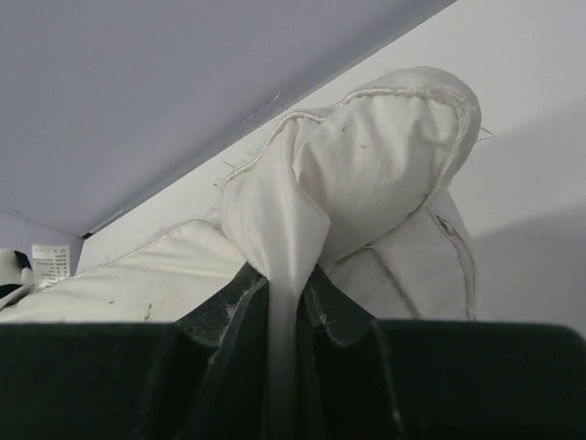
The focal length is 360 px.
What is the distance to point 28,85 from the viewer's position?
21.83 inches

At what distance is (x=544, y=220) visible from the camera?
28.2cm

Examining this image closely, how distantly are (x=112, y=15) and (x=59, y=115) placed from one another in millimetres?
241

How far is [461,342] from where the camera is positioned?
32 mm

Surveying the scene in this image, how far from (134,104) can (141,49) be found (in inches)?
4.43

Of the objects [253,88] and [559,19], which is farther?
[253,88]

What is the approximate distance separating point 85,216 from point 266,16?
0.708 meters

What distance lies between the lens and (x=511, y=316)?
271 millimetres

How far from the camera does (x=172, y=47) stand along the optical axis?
0.511 metres

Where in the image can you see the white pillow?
(366, 156)

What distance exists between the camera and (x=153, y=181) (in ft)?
2.585

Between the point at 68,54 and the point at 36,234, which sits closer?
the point at 68,54

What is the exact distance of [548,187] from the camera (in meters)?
0.289

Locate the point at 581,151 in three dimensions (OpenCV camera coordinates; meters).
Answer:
(0.234, -0.059, 0.285)

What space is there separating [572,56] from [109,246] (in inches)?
34.15

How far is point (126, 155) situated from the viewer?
713mm

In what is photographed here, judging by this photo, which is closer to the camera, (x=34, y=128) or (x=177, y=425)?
(x=177, y=425)

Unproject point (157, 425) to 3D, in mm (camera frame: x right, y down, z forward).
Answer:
(-12, 18, 32)
